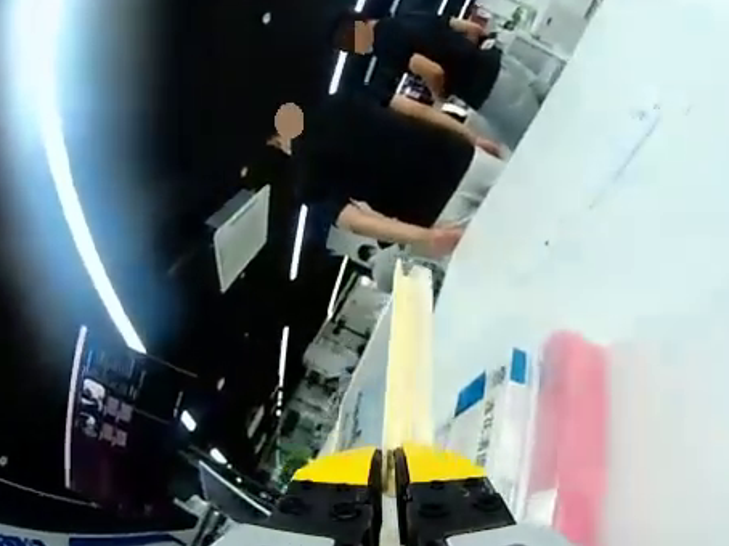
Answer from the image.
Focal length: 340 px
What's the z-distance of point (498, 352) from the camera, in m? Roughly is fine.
About 0.38 m
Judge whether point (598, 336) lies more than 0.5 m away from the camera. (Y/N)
N
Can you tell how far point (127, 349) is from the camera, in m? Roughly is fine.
About 0.71 m
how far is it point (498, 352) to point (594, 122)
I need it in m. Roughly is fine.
About 0.35 m
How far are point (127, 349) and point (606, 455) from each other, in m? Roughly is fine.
About 0.95 m
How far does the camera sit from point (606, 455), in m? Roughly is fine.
About 0.14 m
